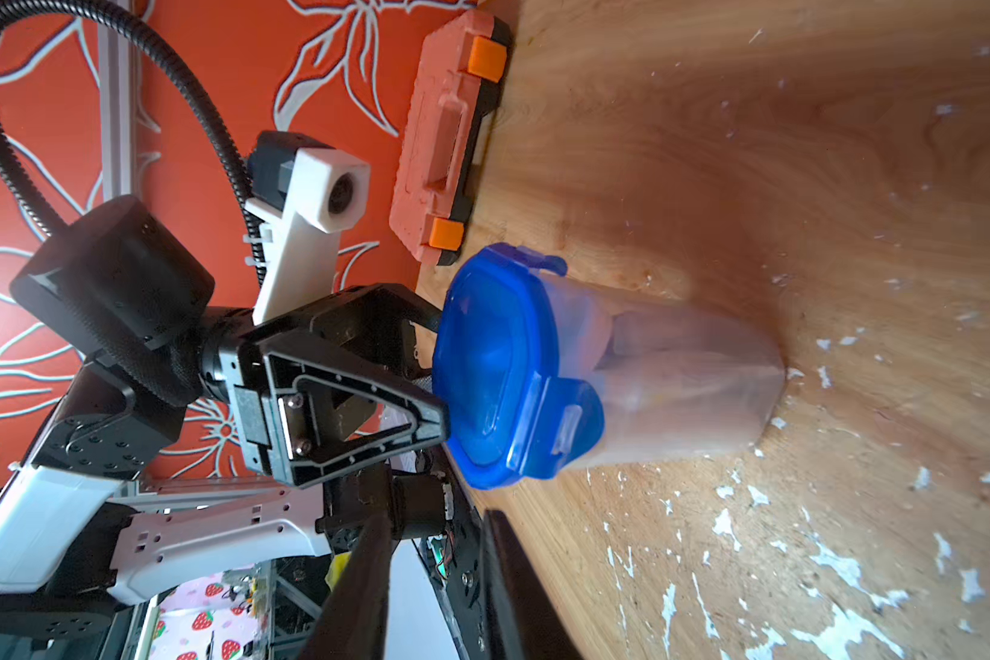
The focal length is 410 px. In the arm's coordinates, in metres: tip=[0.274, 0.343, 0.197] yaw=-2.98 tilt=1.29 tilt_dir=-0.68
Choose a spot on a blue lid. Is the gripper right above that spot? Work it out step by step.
Blue lid: at (524, 416)
Spot straight below the gripper: (857, 505)
Error right in the image ≈ -0.012 m
Error up in the image ≈ 0.028 m
Image right, in the arm's axes = (cos(yaw), sin(yaw)) = (cos(-2.98), sin(-2.98)) = (-0.987, -0.161)
Image up, in the arm's axes = (-sin(yaw), cos(yaw)) = (0.161, -0.987)
Move = error right · image right + error up · image up = -0.012 · (-0.987, -0.161) + 0.028 · (0.161, -0.987) = (0.016, -0.026) m
Target = tip + move = (0.274, 0.343) + (0.016, -0.026) = (0.290, 0.317) m
Length of the move = √(0.016² + (-0.026)²) = 0.031 m
Lined up (within 0.02 m)? 0.031 ≥ 0.02, so no
